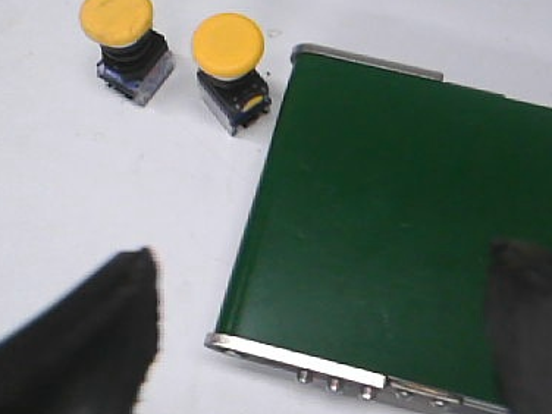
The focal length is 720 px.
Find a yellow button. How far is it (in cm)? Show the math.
Location: (116, 13)
Opposite edges: (80, 15), (151, 15)
Size in the image = 151 - 80 = 71 px
Physical size: about 3.7 cm
Distance from the camera = focal length * physical size / size in the image = 720 * 3.7 / 71 = 37.5 cm
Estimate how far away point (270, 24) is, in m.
0.464
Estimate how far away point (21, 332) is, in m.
0.089
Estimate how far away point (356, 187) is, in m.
0.347
